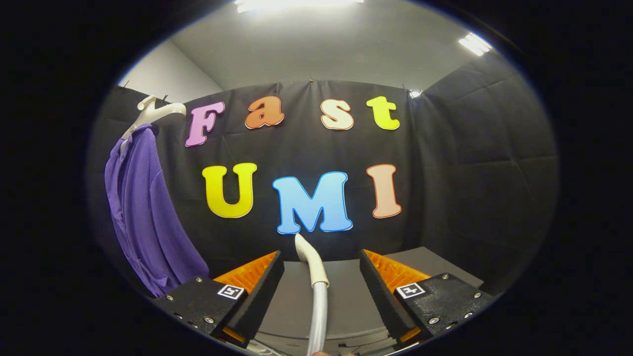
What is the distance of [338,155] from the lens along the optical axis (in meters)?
0.777

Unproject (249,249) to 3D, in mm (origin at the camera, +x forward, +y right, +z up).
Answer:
(685, -355, -372)

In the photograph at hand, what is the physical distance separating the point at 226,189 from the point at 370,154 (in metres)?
0.751

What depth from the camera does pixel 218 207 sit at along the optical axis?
2.248ft

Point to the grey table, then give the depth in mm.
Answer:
[435,264], 289 mm

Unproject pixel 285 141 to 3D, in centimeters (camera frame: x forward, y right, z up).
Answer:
(77.3, -18.2, 24.8)

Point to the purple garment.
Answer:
(143, 217)

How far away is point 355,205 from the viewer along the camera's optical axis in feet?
2.463

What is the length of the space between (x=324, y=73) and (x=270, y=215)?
9.084 ft

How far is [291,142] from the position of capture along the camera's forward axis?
77.4 centimetres

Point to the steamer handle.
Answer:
[312, 262]

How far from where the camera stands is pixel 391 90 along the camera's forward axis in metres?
0.813

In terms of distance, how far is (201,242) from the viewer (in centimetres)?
63.1

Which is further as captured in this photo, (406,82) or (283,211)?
(406,82)

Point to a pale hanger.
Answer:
(156, 112)

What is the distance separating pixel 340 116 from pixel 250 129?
494 mm

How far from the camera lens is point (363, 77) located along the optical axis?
2.216 metres

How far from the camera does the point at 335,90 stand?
829 millimetres

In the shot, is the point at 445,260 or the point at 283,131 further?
the point at 283,131

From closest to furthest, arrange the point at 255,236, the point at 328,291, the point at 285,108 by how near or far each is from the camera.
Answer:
1. the point at 328,291
2. the point at 255,236
3. the point at 285,108

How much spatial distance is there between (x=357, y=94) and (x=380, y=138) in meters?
0.352
